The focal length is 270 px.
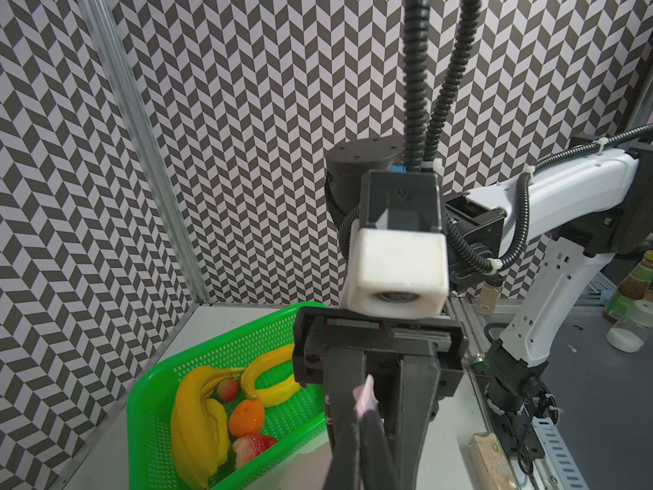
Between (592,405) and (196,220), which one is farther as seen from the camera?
(196,220)

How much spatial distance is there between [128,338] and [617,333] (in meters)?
1.11

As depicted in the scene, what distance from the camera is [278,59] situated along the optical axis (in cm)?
56.2

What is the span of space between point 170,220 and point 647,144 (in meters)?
0.85

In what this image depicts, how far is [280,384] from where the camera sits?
523 millimetres

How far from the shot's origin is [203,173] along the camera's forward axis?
686 mm

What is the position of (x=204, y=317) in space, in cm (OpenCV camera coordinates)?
(-31.6, 18.5, 75.0)

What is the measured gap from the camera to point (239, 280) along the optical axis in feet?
2.71

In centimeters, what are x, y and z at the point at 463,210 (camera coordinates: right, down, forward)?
(13.1, -3.0, 25.0)

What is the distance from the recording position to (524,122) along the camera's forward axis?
54.9 centimetres

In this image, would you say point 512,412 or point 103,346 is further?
point 103,346

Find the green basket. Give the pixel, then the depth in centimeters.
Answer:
(145,407), 46.1 centimeters

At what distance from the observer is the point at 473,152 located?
58.9cm

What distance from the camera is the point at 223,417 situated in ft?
1.55

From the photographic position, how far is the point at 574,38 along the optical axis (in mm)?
482

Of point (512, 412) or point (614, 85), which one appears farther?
point (614, 85)

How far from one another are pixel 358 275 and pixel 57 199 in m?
0.61

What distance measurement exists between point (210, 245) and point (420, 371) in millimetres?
736
